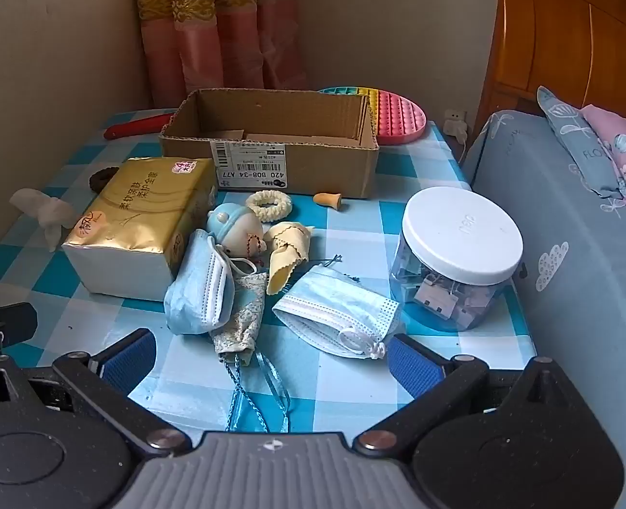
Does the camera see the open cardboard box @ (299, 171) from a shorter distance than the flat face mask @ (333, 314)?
no
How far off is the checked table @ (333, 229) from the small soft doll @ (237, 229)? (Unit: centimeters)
10.3 cm
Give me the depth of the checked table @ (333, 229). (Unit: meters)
0.348 m
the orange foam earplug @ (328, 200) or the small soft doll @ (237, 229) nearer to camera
the small soft doll
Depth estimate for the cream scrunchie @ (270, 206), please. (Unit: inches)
14.5 in
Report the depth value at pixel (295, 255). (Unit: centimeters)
28.5 cm
